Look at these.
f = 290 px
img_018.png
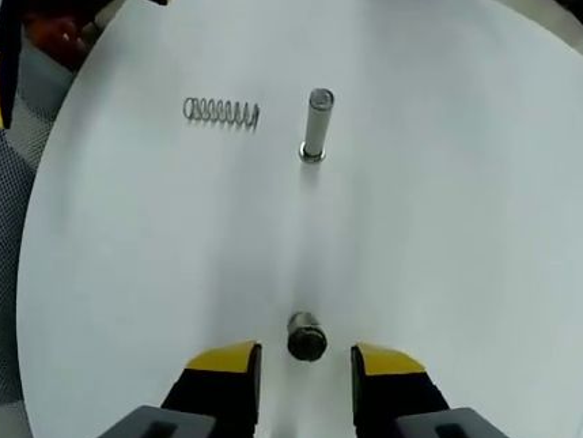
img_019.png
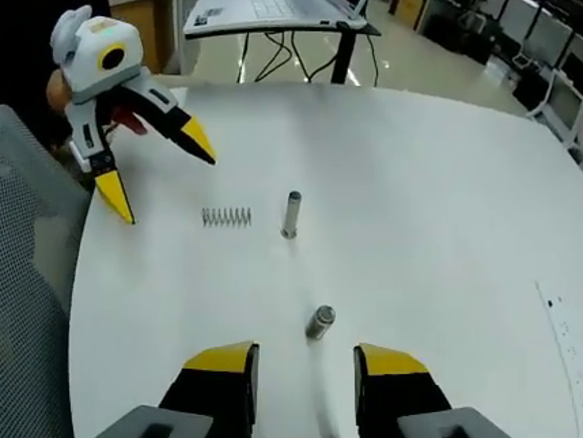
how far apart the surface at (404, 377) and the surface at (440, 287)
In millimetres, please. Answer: 243 mm
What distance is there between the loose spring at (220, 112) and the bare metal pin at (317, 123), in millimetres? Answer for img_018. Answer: 82 mm
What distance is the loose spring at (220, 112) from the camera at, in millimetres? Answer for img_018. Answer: 190 mm
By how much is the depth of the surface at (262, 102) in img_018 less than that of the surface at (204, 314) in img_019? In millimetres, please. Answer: 48 mm
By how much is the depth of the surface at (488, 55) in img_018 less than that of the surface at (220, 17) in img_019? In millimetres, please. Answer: 121 mm
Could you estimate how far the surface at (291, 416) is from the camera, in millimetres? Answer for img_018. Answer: 145 mm
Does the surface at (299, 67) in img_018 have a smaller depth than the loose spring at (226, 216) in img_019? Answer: Yes
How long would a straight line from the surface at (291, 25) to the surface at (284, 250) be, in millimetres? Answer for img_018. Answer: 195 mm
